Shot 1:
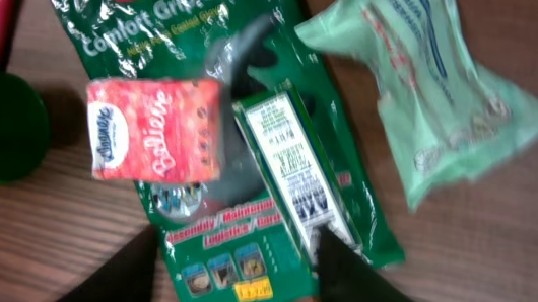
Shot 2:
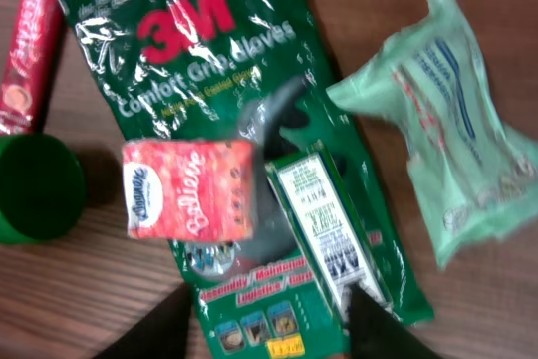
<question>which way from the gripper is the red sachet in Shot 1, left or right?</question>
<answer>left</answer>
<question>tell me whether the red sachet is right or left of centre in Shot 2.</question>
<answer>left</answer>
